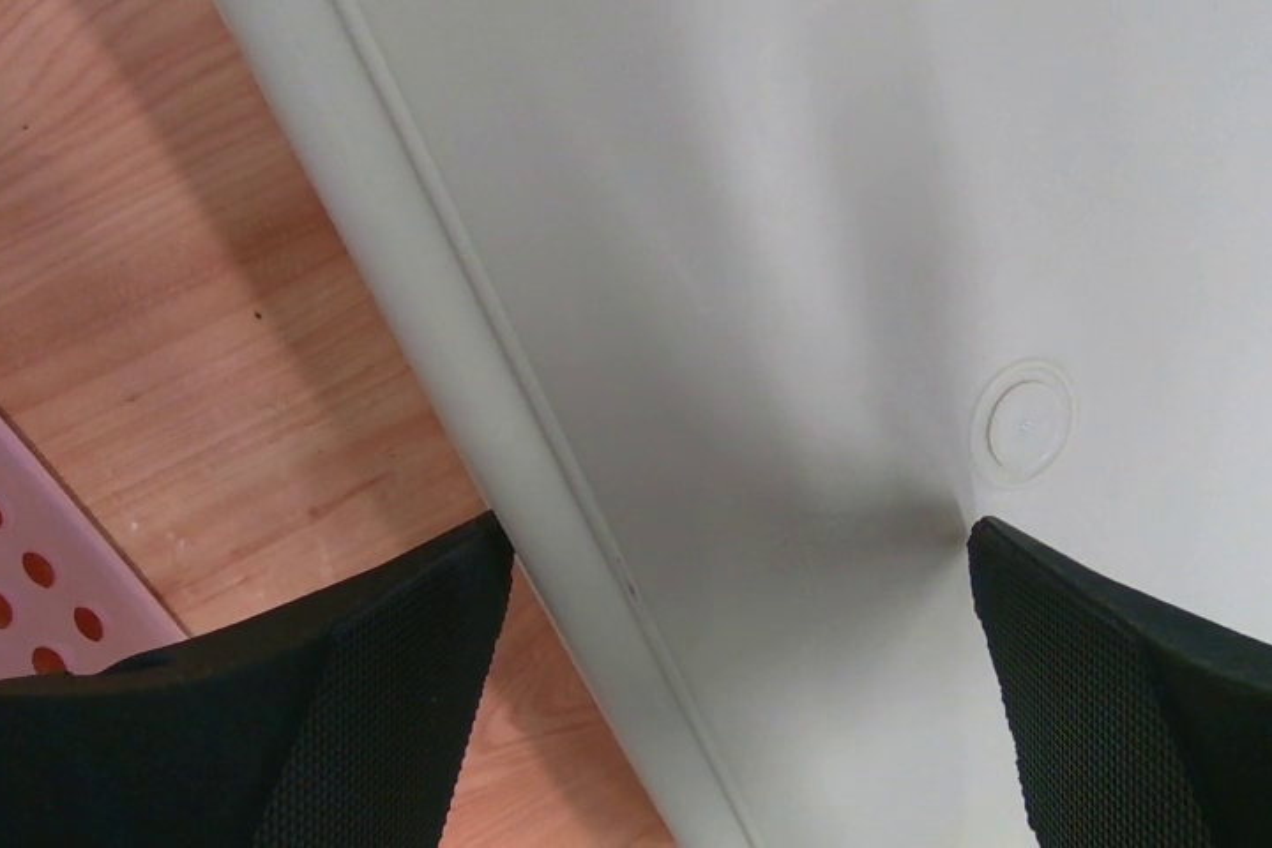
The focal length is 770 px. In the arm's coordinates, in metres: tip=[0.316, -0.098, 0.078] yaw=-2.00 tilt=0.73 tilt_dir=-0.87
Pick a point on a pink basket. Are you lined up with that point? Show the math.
Pink basket: at (69, 610)
Spot straight below the gripper: (737, 526)
Error right in the picture ≈ -0.129 m
Error up in the picture ≈ -0.022 m
Picture right, in the arm's axes = (cos(yaw), sin(yaw)) = (cos(-2.00), sin(-2.00)) = (-0.416, -0.909)
Picture up, in the arm's axes = (-sin(yaw), cos(yaw)) = (0.909, -0.416)
Move = error right · picture right + error up · picture up = -0.129 · (-0.416, -0.909) + (-0.022) · (0.909, -0.416) = (0.034, 0.126) m
Goal = tip + move = (0.316, -0.098) + (0.034, 0.126) = (0.350, 0.028) m
Distance to move = √(0.034² + 0.126²) = 0.131 m
Lined up (within 0.02 m)? 0.131 ≥ 0.02, so no
